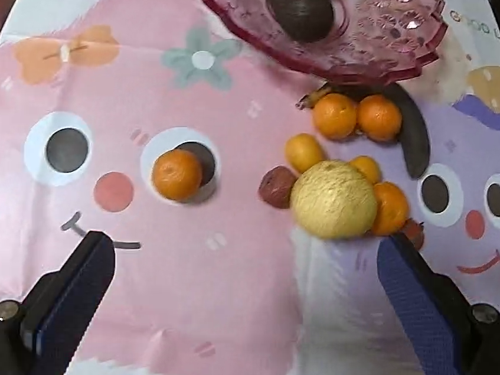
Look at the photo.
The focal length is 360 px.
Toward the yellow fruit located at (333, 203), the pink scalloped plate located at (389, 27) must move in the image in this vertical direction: down.
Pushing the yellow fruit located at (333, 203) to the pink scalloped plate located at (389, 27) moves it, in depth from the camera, farther
